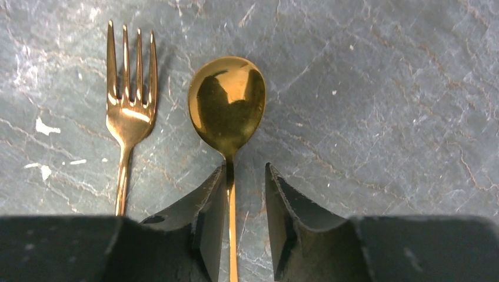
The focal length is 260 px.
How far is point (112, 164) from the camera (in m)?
0.139
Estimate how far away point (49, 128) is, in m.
0.126
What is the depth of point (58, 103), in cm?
12.3
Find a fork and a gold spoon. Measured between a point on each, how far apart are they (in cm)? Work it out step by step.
Fork: pixel (130, 111), depth ≈ 12.9 cm
Gold spoon: pixel (228, 83), depth ≈ 12.6 cm
Gap across the image ≈ 5.2 cm
Depth gap = 12.9 - 12.6 = 0.3 cm
Distance = √(gap across the image² + depth gap²) = √(5.2² + 0.3²) = 5.2 cm
